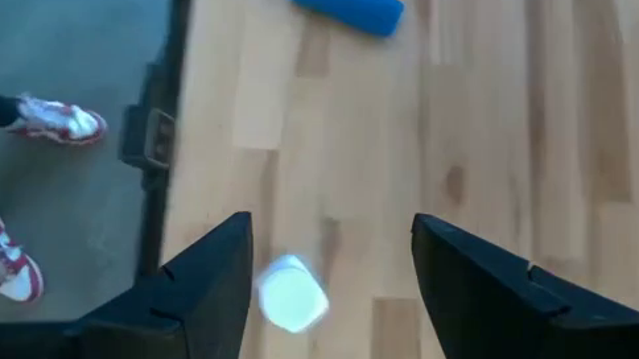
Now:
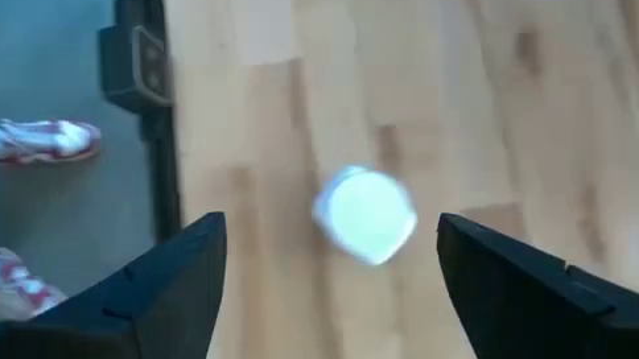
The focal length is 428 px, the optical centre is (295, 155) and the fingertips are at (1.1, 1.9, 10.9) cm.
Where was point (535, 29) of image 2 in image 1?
[465, 167]
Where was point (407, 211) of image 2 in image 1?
[320, 301]
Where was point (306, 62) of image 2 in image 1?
[282, 154]
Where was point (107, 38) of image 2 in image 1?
[133, 115]
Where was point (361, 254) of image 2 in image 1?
[279, 325]
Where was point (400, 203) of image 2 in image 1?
[316, 295]
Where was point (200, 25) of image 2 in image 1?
[206, 105]
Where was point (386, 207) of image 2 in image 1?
[305, 296]
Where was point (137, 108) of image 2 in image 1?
[142, 166]
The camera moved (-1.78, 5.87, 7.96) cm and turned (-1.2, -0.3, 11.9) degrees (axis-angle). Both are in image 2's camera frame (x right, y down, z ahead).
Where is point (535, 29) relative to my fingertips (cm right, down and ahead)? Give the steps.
Same point in image 1: (465, 167)
Lens distortion: small
Without the rotation = (465, 167) rotated by (1.2, 0.3, -11.9) degrees = (466, 122)
Parallax in y = 122 - 29 = 93 px
Pixels from centre = 122 - 155 = -33 px
Depth = (focal length · move down - pixels from centre · move ahead) / parallax = (428 · 5.87 - (-33) · 7.96) / 93 = (2512.36 - (-262.68)) / 93 = 2775.04 / 93 = 29.8 cm
Right of the camera ≈ 16.9 cm
Down from the camera ≈ -8.9 cm
Offset = (right, down, depth) - fingertips = (16.9, -8.9, 29.8) - (1.1, 1.9, 10.9) = (15.8, -10.8, 18.9) cm
Is that point where the fingertips would close? no
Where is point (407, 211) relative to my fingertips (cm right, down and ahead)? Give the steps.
Same point in image 1: (320, 301)
Lens distortion: small
Without the rotation = (320, 301) rotated by (1.2, 0.3, -11.9) degrees = (351, 283)
Parallax in y = 283 - 211 = 72 px
Pixels from centre = 283 - 155 = 128 px
Depth = (focal length · move down - pixels from centre · move ahead) / parallax = (428 · 5.87 - 128 · 7.96) / 72 = (2512.36 - 1018.88) / 72 = 1493.48 / 72 = 20.7 cm
Right of the camera = (x - centre x) · depth / focal length = (407 - 295) · 20.7 / 428 = 5.4 cm
Down from the camera = (y - centre y) · depth / focal length = (211 - 155) · 20.7 / 428 = 2.7 cm
Offset = (right, down, depth) - fingertips = (5.4, 2.7, 20.7) - (1.1, 1.9, 10.9) = (4.3, 0.8, 9.8) cm
Is that point where the fingertips would close? no
